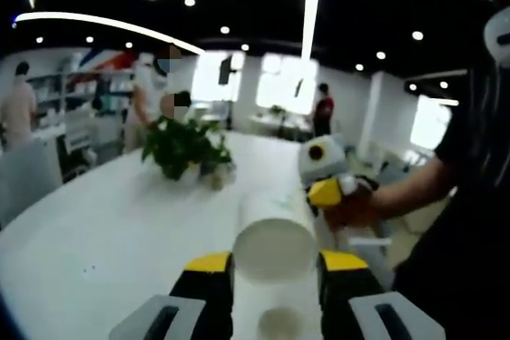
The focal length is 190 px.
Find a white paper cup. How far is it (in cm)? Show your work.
Pixel: (275, 249)
Edge pixels: (235, 237), (314, 235)
Apparent size = sqrt((314 - 235)^2 + (237 - 235)^2) = 79 px
Physical size ≈ 4.9 cm
Depth = focal length * physical size / apparent size = 190 * 4.9 / 79 = 11.8 cm
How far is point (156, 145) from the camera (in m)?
0.672
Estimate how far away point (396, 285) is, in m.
0.292
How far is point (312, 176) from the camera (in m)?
0.288
